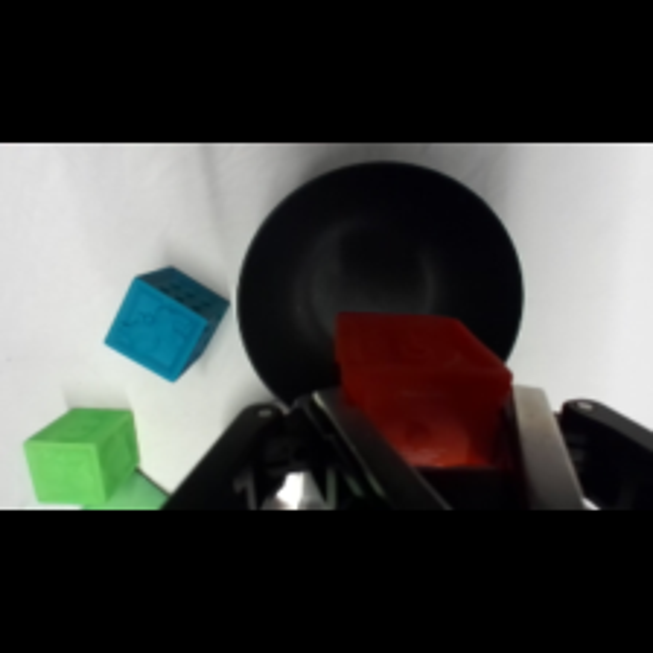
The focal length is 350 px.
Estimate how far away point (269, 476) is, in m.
0.106
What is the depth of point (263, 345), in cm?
24.1
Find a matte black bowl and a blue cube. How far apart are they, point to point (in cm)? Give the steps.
Matte black bowl: at (377, 237), depth ≈ 26.2 cm
Blue cube: at (167, 322), depth ≈ 23.8 cm
Offset across the image ≈ 15.8 cm
Depth offset = 26.2 − 23.8 = 2.4 cm
Distance = √(offset across the image² + depth offset²) = √(15.8² + 2.4²) = 16.0 cm
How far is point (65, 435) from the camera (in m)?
0.275
